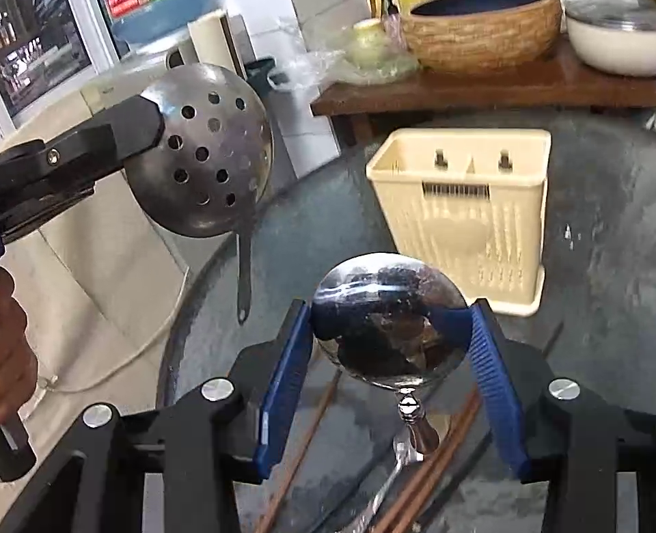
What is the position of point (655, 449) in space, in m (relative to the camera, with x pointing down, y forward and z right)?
(0.038, 0.056, 0.058)

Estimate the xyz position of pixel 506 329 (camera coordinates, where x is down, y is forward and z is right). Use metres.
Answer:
(0.063, 0.368, 0.164)

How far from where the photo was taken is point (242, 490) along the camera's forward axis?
1.097 feet

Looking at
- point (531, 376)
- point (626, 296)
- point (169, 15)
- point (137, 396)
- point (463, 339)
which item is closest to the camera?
point (531, 376)

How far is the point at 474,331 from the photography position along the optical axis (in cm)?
11.5

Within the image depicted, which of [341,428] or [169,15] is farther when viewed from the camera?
[169,15]

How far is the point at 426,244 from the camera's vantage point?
0.366 m

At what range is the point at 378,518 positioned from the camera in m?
0.282

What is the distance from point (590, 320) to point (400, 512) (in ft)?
0.792

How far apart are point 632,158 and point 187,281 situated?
4.167 feet

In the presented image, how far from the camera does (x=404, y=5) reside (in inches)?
39.96

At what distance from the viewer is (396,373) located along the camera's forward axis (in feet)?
0.413

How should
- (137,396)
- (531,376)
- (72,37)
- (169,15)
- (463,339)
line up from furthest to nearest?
1. (137,396)
2. (72,37)
3. (169,15)
4. (463,339)
5. (531,376)

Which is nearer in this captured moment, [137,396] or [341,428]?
[341,428]

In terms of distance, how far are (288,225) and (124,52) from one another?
0.861 meters

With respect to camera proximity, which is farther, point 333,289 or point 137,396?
point 137,396

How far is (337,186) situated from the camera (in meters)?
0.645

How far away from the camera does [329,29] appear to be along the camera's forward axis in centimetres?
99.3

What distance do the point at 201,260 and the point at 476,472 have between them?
1.111 meters

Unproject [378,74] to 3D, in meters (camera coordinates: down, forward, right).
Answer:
(-0.443, 0.898, 0.111)

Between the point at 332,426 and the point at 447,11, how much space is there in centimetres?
104.1

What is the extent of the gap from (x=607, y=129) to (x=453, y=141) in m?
0.388

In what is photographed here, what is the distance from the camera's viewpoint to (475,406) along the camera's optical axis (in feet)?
1.065
